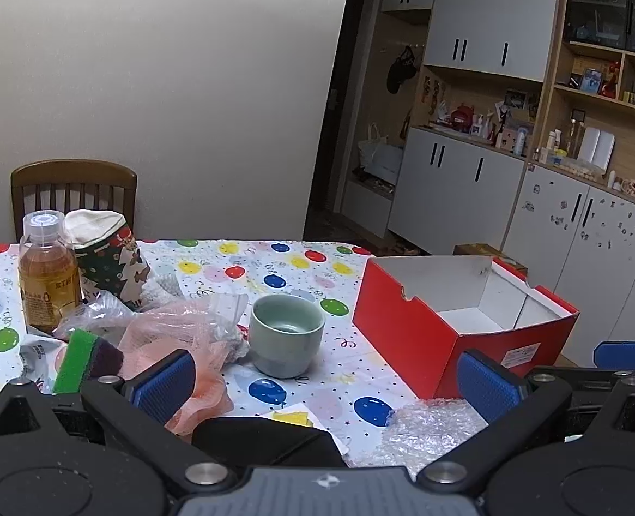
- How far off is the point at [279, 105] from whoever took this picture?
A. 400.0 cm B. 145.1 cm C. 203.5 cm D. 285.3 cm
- B
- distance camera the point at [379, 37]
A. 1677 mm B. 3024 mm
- B
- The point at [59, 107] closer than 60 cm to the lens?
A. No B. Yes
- A
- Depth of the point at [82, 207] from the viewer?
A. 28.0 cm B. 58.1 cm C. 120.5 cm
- C
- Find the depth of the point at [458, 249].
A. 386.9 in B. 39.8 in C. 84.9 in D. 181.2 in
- C
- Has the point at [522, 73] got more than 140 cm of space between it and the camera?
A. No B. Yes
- B
